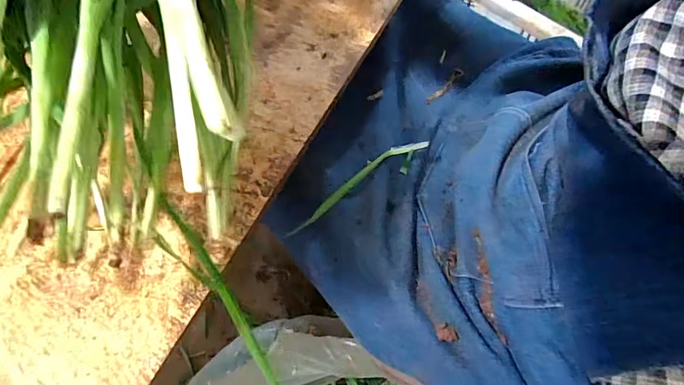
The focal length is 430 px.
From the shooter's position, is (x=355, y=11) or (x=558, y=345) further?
(x=355, y=11)

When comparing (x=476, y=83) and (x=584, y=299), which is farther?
(x=476, y=83)

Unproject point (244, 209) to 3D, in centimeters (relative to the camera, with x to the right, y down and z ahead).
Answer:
(-7.6, 1.3, 33.6)

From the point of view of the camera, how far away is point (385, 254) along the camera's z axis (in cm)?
35.6

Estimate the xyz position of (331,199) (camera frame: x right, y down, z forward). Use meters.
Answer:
(-0.009, 0.006, 0.376)

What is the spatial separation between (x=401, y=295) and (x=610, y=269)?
6.49 inches

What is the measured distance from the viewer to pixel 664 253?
19.4cm

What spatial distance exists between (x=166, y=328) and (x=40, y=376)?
0.278 ft

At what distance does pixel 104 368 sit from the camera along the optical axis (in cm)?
28.7

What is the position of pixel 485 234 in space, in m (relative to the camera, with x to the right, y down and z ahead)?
(0.113, 0.033, 0.337)

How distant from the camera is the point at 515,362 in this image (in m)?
0.337

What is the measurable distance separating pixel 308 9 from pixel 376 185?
0.189 meters

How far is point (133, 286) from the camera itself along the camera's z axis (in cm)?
31.0

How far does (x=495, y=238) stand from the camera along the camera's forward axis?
13.01 inches

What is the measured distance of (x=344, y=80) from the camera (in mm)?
390

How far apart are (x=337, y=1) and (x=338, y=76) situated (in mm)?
93

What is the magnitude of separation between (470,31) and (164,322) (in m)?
0.433

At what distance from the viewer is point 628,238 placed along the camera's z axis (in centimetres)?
21.2

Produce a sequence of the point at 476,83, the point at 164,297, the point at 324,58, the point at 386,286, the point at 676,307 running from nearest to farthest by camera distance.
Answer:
1. the point at 676,307
2. the point at 164,297
3. the point at 386,286
4. the point at 324,58
5. the point at 476,83

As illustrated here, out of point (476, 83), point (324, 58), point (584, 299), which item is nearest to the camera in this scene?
point (584, 299)

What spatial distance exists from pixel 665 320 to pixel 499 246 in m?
0.140

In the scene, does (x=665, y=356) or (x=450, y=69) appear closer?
(x=665, y=356)

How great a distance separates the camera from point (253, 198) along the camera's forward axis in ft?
1.113
